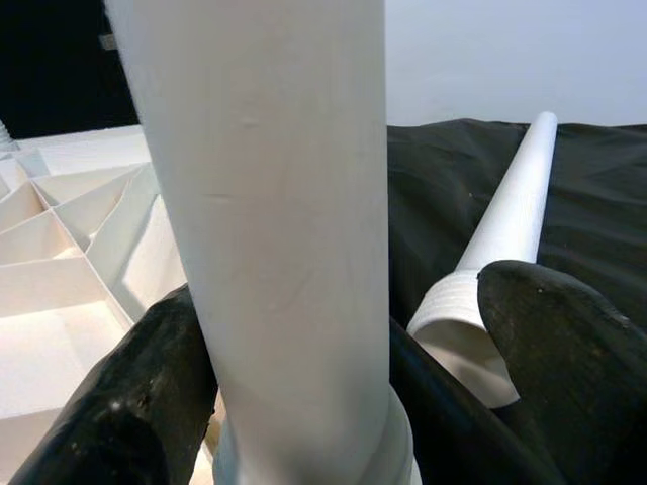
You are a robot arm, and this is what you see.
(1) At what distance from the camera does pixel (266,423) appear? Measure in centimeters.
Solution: 6.6 cm
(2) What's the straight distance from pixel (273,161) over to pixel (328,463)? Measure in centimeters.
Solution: 4.9 cm
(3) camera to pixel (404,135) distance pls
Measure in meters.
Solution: 0.479 m
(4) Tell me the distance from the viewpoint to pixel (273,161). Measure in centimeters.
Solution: 5.0 cm
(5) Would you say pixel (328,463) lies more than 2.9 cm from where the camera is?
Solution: Yes
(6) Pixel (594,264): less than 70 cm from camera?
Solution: Yes
